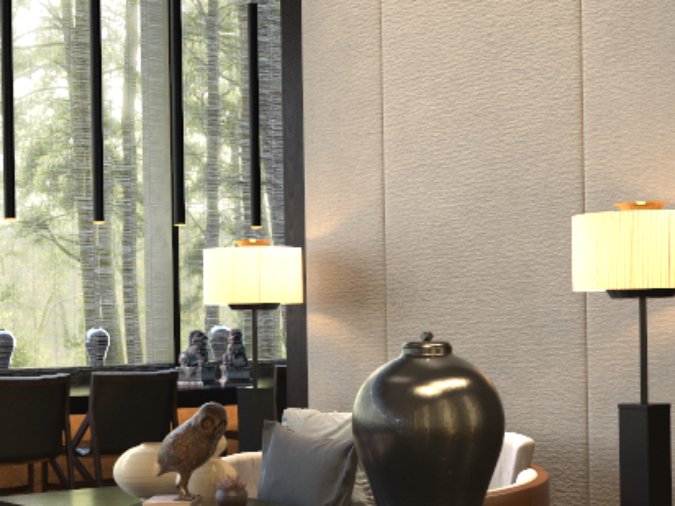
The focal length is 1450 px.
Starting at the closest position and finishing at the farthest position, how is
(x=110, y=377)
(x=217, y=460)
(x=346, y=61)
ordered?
1. (x=217, y=460)
2. (x=346, y=61)
3. (x=110, y=377)

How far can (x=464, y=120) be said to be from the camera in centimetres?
500

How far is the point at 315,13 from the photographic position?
223 inches

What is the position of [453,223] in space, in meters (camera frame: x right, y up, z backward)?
(0.40, 0.10, -5.04)

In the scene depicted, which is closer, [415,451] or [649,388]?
[415,451]

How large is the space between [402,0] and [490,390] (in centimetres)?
266

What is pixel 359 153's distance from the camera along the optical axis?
5.44 metres

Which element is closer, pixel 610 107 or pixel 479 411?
pixel 479 411

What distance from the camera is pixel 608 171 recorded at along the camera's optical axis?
4.50 meters

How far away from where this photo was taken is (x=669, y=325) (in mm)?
4307

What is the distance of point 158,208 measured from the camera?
9.33 meters

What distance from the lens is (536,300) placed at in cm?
472

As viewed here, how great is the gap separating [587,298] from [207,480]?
1.38m

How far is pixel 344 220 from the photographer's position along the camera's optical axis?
18.1ft

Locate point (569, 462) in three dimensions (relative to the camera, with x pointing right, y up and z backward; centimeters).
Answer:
(73, -67, -460)

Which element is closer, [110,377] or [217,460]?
[217,460]

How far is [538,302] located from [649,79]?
2.64 feet

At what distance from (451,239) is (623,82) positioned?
88 cm

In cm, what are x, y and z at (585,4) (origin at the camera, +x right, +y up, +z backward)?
(77, 77, -459)

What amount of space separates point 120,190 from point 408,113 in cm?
1908

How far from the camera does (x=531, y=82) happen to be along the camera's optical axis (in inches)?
188

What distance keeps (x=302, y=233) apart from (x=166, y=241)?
3650 mm

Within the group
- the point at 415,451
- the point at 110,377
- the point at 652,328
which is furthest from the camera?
the point at 110,377
